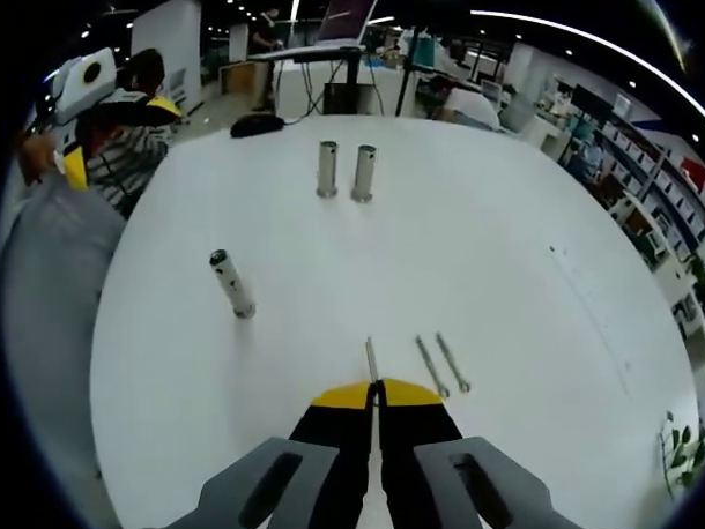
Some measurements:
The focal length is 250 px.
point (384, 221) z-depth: 0.26 meters.
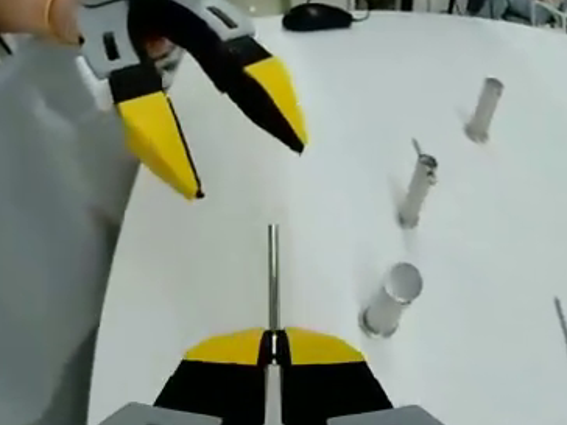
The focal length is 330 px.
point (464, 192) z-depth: 0.25 meters.
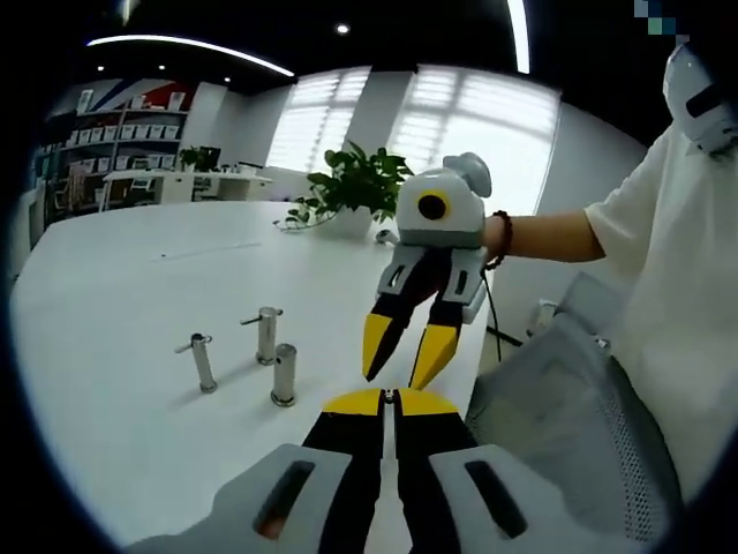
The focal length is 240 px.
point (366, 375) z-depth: 0.16 meters.
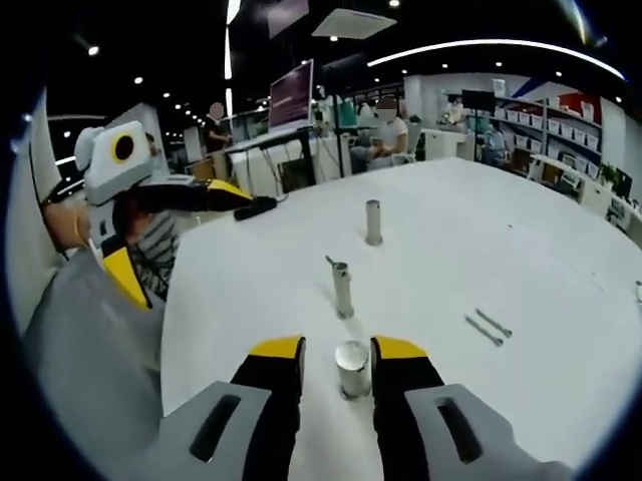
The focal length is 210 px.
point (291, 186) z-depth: 2.39 meters.
